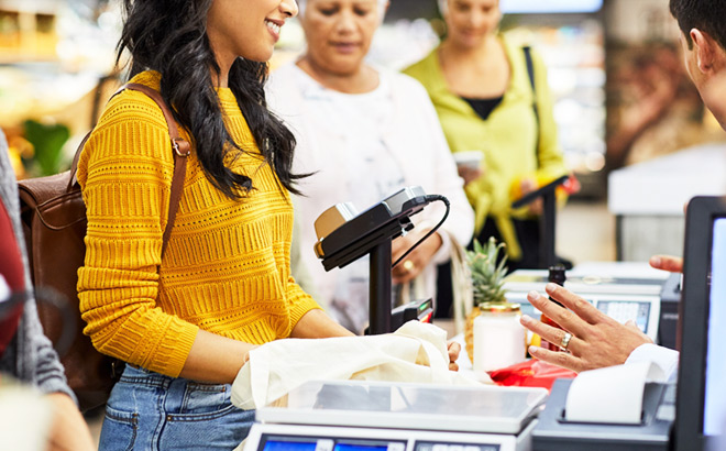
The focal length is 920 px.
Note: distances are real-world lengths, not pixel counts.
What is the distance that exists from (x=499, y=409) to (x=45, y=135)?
180 inches

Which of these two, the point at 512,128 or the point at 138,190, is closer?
the point at 138,190

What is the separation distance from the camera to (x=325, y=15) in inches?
118

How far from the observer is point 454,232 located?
2912 millimetres

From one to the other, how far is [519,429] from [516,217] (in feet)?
8.81

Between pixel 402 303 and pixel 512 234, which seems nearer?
pixel 402 303

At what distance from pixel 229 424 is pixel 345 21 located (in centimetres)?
164

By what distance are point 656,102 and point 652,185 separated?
23.6ft

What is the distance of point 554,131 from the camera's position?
384cm

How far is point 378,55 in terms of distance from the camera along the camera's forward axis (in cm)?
1097

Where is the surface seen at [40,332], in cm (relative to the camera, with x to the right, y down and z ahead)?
(-41, 13, 115)

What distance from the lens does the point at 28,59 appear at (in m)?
6.89

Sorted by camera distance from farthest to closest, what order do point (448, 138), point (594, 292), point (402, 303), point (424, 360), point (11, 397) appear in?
point (448, 138)
point (402, 303)
point (594, 292)
point (424, 360)
point (11, 397)

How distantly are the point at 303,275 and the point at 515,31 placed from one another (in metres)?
9.97

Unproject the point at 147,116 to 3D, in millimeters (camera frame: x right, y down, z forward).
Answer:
(-389, -198, 1657)

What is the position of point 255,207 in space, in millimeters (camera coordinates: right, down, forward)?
(-212, -36, 1810)

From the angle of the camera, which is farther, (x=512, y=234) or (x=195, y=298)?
(x=512, y=234)

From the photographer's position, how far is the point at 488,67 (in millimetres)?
3744

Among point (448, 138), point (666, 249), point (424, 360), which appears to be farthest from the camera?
point (666, 249)

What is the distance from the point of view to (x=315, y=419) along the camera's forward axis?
1143 millimetres

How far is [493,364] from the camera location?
221 centimetres

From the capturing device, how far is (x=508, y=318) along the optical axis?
226cm

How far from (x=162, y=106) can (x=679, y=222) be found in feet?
12.3
